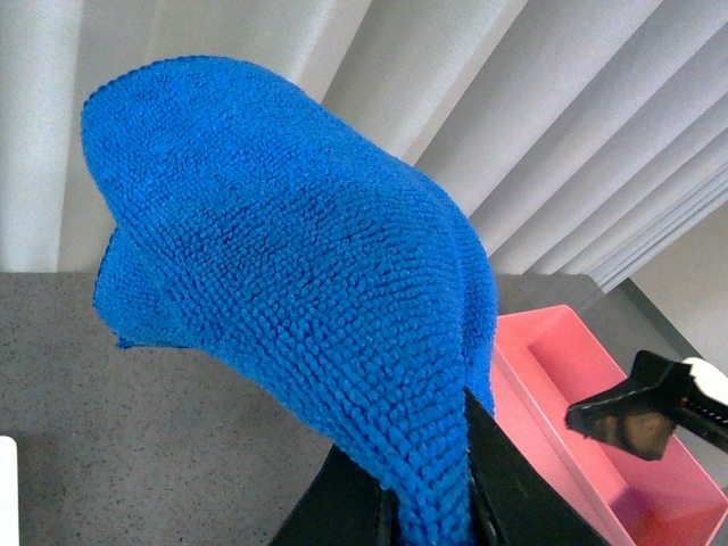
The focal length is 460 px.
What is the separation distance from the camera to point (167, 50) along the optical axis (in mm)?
354

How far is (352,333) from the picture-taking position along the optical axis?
0.073m

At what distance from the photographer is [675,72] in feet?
1.893

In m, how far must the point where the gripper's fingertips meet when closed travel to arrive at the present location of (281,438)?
0.390

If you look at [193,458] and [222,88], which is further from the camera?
[193,458]

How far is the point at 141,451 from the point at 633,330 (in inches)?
42.18

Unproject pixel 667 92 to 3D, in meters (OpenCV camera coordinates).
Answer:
(0.430, -0.265, 0.635)

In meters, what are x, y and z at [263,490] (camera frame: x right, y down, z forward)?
(-0.091, 0.191, 0.410)

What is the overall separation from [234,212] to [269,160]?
0.057ft

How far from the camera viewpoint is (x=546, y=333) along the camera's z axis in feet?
2.318

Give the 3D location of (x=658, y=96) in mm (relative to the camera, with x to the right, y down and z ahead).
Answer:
(419, -262, 638)

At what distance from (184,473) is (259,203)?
370 mm

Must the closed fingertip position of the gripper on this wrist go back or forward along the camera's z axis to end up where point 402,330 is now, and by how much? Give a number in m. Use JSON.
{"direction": "back", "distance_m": 0.029}

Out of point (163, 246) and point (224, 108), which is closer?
point (163, 246)

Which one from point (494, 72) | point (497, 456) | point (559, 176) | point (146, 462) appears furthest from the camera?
point (559, 176)

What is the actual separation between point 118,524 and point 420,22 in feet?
1.617

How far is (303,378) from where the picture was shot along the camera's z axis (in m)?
0.071

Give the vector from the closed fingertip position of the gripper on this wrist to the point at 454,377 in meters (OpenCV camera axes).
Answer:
(0.006, -0.006, -0.030)

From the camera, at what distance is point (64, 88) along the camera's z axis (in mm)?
318

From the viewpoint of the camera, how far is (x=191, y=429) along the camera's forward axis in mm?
418

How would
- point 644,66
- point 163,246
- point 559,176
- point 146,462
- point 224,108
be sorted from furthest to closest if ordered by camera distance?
point 559,176 > point 644,66 > point 146,462 > point 224,108 > point 163,246

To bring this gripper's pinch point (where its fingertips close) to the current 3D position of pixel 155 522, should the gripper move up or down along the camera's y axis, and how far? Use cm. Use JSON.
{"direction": "down", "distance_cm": 17.0}

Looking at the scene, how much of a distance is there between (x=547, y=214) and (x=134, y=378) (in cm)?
68.5

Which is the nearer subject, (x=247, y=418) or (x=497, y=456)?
(x=497, y=456)

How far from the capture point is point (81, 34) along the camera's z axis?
296 mm

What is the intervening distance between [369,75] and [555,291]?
27.80 inches

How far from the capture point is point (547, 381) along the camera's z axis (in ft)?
2.288
